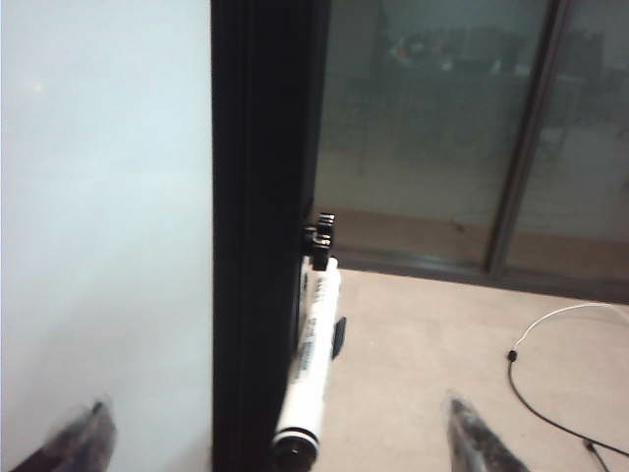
To slide the whiteboard at 99,197 to the nearest side edge of the photo, which way should it move, right or left?
left

Which way should the whiteboard at 99,197 slide to get closer to the centre of the photo, right or left?
right

